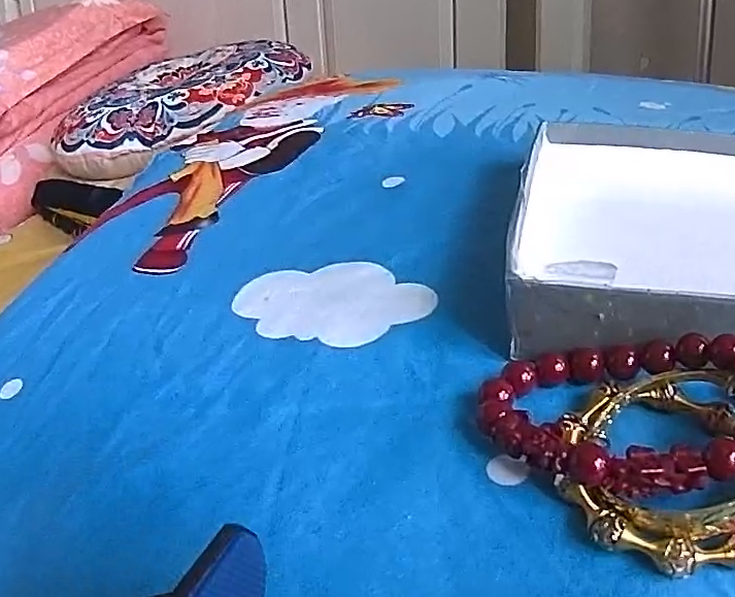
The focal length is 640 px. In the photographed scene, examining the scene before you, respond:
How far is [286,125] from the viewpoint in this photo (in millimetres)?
470

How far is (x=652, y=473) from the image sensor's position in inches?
5.58

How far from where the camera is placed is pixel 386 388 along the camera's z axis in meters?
0.214

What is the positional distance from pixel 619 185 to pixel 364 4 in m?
0.781

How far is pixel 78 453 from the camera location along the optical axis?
0.687 ft

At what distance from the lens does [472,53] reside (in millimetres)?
910

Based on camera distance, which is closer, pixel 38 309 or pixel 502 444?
pixel 502 444

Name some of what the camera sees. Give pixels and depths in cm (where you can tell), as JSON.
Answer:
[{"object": "blue cartoon cloth", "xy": [346, 499], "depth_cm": 17.6}, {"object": "gold bangle", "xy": [687, 489]}, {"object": "dark red bead bracelet", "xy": [635, 411]}]

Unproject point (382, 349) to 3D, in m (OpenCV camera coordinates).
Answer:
(0.006, 0.018, 0.233)

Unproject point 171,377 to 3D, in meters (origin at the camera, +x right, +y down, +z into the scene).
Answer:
(-0.077, 0.029, 0.238)

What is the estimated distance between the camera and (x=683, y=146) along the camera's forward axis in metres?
0.310

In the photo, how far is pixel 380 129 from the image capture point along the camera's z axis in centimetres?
44.0

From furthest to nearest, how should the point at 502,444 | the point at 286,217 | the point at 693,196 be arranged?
1. the point at 286,217
2. the point at 693,196
3. the point at 502,444

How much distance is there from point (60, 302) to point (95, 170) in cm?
47.9

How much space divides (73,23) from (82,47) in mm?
53

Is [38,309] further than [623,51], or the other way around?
[623,51]

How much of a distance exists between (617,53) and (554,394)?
804 mm

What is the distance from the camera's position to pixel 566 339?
20.2 centimetres
